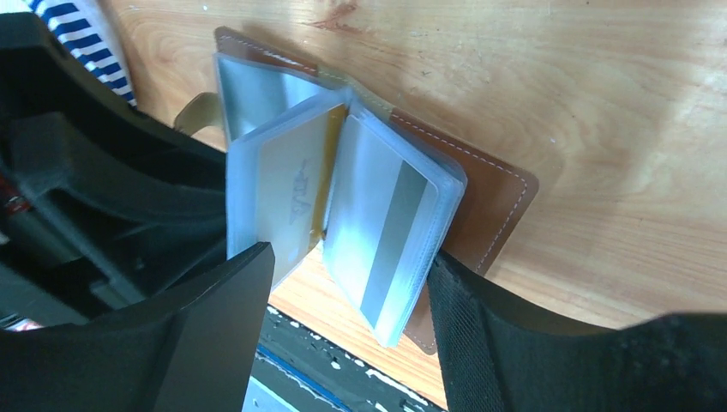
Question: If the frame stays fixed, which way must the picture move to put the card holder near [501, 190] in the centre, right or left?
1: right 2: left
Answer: 2: left

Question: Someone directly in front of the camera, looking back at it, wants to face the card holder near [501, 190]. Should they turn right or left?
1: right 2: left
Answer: 2: left

